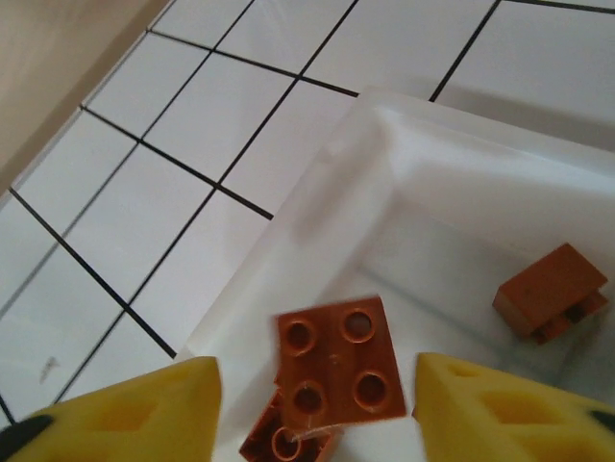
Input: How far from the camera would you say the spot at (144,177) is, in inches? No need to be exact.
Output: approximately 11 inches
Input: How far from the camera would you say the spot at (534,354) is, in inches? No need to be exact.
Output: approximately 6 inches
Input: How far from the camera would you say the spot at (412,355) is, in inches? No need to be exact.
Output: approximately 7 inches
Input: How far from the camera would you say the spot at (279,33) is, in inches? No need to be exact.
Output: approximately 12 inches
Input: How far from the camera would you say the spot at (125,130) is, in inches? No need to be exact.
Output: approximately 13 inches
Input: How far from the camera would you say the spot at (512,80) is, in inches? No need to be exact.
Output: approximately 9 inches
